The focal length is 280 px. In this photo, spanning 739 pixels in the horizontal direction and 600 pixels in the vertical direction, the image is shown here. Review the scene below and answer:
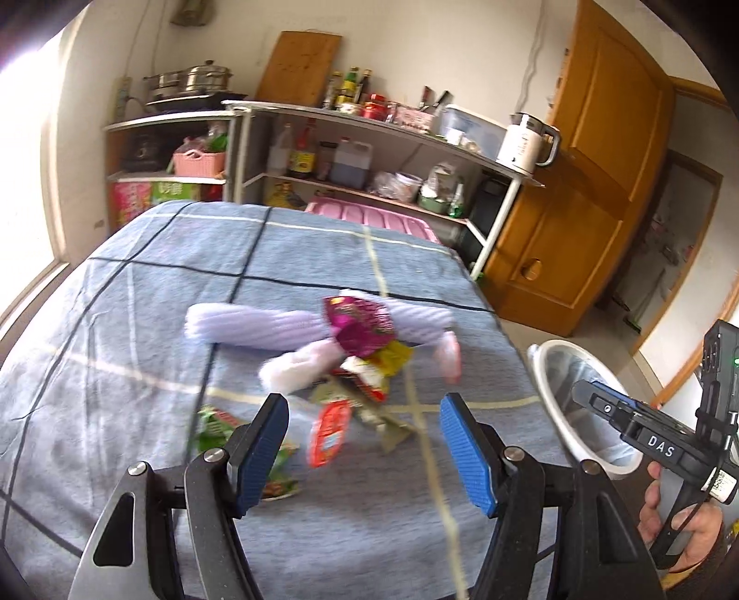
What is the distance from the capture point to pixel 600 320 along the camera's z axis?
198.0 cm

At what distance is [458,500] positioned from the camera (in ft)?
0.545

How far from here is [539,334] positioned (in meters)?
1.429

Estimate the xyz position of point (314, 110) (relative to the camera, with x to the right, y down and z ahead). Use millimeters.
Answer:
(-166, -680, 710)

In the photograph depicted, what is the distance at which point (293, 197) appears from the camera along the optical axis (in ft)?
4.061

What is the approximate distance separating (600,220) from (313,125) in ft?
4.775

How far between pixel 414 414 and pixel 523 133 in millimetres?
1040

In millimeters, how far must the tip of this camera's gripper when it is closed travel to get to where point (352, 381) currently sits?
80

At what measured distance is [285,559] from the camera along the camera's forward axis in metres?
0.112

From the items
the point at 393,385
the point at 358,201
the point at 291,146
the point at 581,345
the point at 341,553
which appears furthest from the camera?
the point at 581,345

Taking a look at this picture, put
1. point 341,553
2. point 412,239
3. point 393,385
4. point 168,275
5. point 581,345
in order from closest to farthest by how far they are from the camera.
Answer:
point 341,553 < point 393,385 < point 168,275 < point 412,239 < point 581,345

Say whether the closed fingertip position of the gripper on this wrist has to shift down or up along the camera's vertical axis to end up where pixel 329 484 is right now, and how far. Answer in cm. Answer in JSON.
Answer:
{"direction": "down", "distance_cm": 6.9}

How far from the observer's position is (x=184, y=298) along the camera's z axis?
246 mm

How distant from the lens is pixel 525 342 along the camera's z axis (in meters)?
1.317

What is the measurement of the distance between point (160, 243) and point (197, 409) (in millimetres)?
273

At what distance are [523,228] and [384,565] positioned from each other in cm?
134.7

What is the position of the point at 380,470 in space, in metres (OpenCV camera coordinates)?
(0.010, 0.101, 0.177)

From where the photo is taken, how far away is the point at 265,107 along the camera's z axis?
2.325 feet

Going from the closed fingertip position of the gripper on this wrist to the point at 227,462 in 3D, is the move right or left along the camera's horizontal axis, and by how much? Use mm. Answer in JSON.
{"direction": "left", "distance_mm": 40}

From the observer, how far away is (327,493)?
15.5 centimetres

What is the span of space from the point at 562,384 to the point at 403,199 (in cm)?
105.3

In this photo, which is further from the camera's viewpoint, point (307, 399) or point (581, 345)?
point (581, 345)

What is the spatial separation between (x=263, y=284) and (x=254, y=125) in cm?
94.4

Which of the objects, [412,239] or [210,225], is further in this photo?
[412,239]

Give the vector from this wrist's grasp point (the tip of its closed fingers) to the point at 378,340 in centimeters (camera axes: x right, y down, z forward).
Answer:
(0.9, -2.2, 7.1)

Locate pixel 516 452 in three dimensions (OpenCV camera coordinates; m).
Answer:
(0.047, 0.040, 0.073)

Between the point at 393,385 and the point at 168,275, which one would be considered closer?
the point at 393,385
